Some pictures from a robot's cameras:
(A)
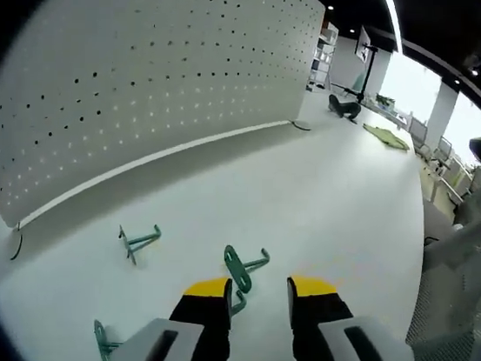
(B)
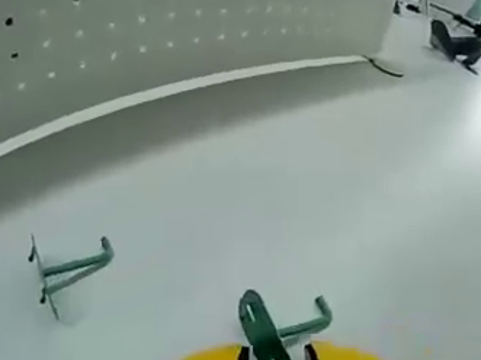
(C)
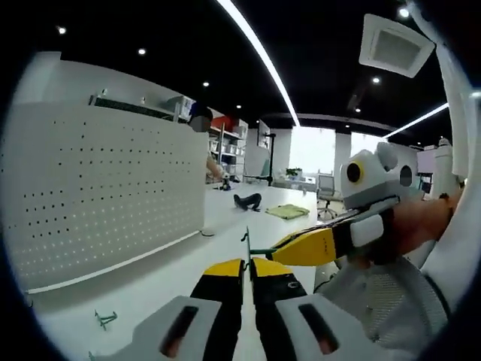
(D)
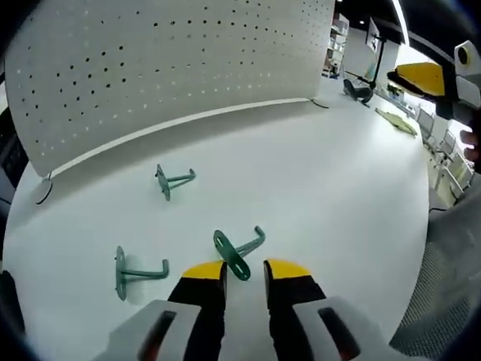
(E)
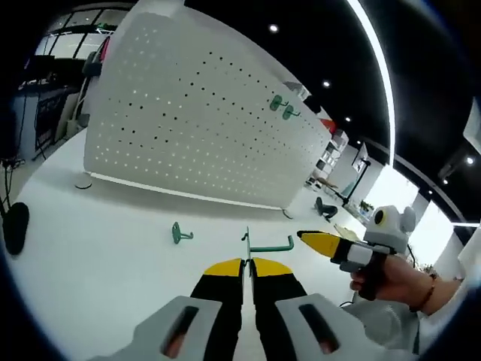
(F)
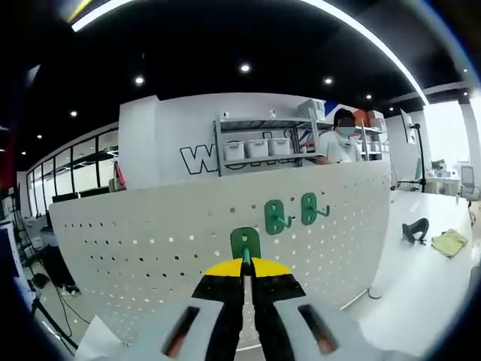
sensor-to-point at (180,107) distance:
92 inches.
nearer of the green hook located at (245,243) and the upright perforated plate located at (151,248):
The green hook.
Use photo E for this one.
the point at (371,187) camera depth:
159 inches.
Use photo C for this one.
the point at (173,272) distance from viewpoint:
12 inches.
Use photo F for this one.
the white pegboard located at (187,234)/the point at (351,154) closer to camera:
The white pegboard located at (187,234).
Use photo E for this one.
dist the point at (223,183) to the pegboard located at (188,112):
8 inches.
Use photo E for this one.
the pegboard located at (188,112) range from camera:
11 inches.
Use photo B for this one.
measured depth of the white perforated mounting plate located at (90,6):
7 inches.
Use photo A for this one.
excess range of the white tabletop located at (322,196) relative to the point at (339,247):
3 inches.
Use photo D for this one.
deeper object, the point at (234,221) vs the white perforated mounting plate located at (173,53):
The white perforated mounting plate located at (173,53).
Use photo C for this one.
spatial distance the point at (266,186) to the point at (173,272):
74 inches.
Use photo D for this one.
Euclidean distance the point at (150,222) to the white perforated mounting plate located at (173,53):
9 inches.
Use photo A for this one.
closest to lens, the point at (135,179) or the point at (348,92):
The point at (135,179).
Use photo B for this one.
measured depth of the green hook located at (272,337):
4 inches.
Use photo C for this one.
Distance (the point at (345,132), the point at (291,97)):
104 inches.
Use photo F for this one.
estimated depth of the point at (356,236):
9 inches.
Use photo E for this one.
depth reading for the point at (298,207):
31 inches.
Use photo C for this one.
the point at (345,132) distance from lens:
183 inches.
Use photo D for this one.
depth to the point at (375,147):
12 inches.
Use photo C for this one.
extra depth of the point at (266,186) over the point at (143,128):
71 inches.
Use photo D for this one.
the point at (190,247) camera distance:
5 inches.
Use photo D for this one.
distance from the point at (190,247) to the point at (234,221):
2 inches.
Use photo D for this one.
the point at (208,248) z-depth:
5 inches.
